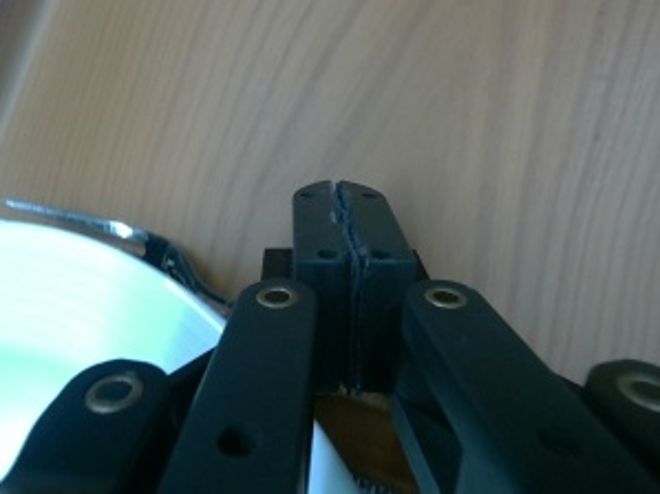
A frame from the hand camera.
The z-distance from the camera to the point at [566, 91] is 11.3 centimeters.
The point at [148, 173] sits 13.5 centimeters from the camera.
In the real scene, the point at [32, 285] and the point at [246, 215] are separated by 5.3 centimeters, point to point.
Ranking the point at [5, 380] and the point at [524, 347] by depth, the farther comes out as the point at [5, 380].
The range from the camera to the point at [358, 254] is 8.4 centimeters.
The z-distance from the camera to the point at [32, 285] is 10.4 centimeters.
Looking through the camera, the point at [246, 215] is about 12.6 centimeters away.
